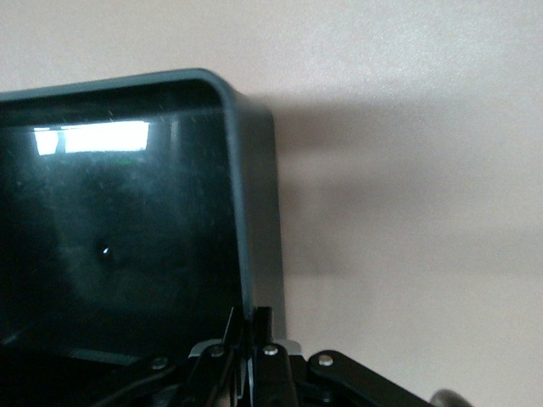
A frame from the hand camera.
Q1. I need to know: is the spot at pixel (x=332, y=125) nearer the camera than the spot at pixel (x=137, y=319) is? Return a boolean.
A1. True

Q2. The spot at pixel (x=401, y=192) is how far from the camera? A rough figure will do.
A2. 0.22 meters.

Q3. What's the distance between the spot at pixel (x=23, y=185) and the spot at pixel (x=56, y=65)? A rough figure will do.
A3. 0.11 meters.

Q4. What's the distance to the spot at pixel (x=314, y=162) from the camera position? A rough figure will do.
A4. 0.22 meters.

Q5. If I'm looking through this camera, how far away is the spot at pixel (x=110, y=95)? A rough figure will do.
A5. 0.17 meters.

Q6. Which is closer to where the photo was taken from, the spot at pixel (x=23, y=185) or the spot at pixel (x=56, y=65)?
A6. The spot at pixel (x=56, y=65).

Q7. Work out how far the spot at pixel (x=332, y=125) is from the spot at pixel (x=110, y=95). A rough figure will do.
A7. 0.13 meters.

